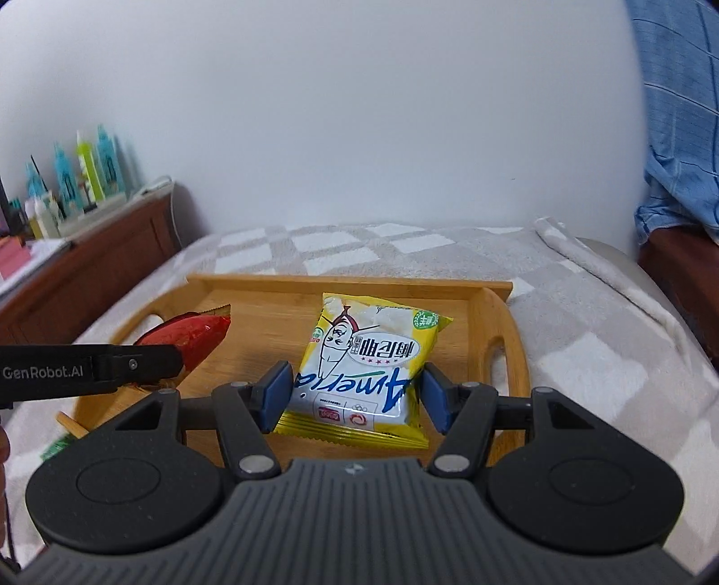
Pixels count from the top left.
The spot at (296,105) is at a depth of 53.3 centimetres.
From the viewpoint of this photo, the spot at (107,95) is 58.5 centimetres away.
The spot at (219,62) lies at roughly 50.8 centimetres from the camera.
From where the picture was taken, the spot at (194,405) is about 8.3 centimetres away.
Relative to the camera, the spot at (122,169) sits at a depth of 69.9 centimetres.
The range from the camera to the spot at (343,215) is 62.9 centimetres.
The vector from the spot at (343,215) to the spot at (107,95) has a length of 72.3 centimetres.
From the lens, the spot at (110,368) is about 10.6 centimetres away.
